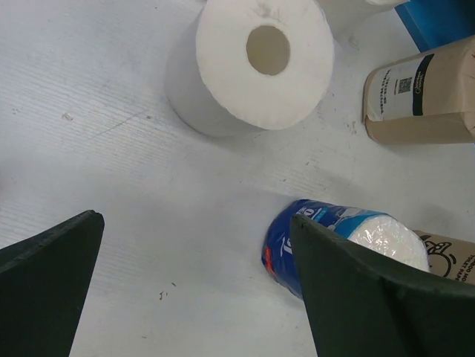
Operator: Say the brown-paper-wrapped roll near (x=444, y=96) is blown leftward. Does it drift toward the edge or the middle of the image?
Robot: the middle
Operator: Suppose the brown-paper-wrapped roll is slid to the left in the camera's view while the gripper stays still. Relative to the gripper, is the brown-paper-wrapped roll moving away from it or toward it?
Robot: toward it
